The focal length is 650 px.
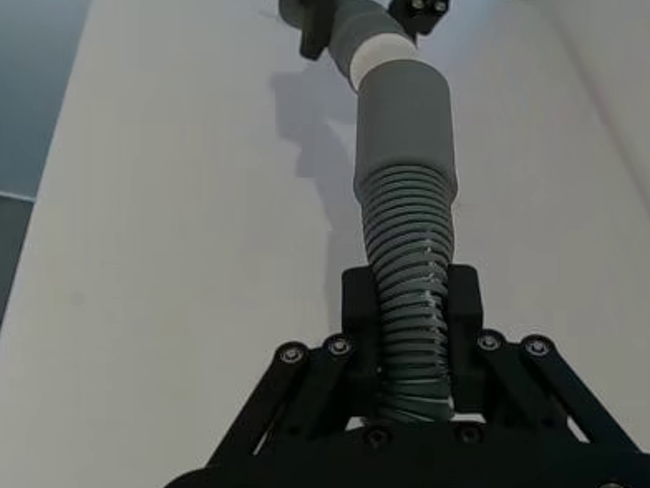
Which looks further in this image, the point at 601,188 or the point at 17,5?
the point at 17,5

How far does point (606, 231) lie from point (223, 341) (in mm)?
339

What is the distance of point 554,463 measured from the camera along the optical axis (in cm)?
11.2

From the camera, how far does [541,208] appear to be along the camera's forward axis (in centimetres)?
49.7

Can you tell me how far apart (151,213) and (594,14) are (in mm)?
643

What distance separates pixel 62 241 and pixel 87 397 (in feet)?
0.268

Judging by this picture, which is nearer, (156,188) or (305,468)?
(305,468)

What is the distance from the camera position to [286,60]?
1.523 feet

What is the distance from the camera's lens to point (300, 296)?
350mm

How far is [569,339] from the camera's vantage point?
429 millimetres

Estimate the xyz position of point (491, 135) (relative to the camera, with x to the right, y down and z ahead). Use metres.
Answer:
(0.140, -0.091, 0.533)

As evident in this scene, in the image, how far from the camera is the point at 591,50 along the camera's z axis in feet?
2.457

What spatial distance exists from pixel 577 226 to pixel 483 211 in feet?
0.291

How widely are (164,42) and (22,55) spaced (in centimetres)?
67.0

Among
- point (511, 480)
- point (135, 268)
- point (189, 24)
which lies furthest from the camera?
point (189, 24)

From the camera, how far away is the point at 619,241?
0.510 metres

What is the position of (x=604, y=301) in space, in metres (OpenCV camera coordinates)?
(0.203, 0.042, 0.461)

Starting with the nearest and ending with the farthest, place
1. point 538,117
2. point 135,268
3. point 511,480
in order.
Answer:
point 511,480 < point 135,268 < point 538,117

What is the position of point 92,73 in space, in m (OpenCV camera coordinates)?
(-0.138, -0.102, 0.396)

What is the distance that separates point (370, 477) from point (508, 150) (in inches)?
17.85

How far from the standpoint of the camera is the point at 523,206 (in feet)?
1.612

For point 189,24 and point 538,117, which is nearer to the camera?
point 189,24

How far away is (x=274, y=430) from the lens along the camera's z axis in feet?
0.457
